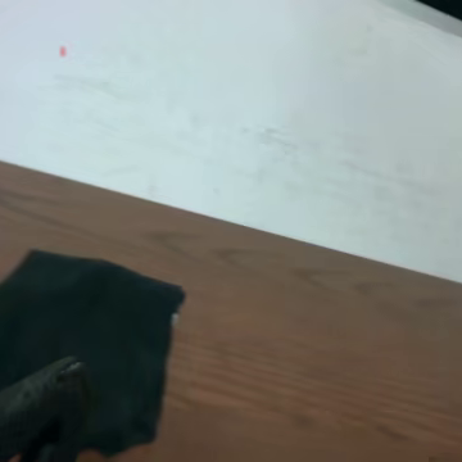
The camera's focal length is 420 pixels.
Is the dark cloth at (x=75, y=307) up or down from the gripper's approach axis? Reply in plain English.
In gripper coordinates, the vertical direction toward the dark cloth at (x=75, y=307) is down.
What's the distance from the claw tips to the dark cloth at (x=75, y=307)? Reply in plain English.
Measured at the fingertips, my distance to the dark cloth at (x=75, y=307) is 30.0 cm.
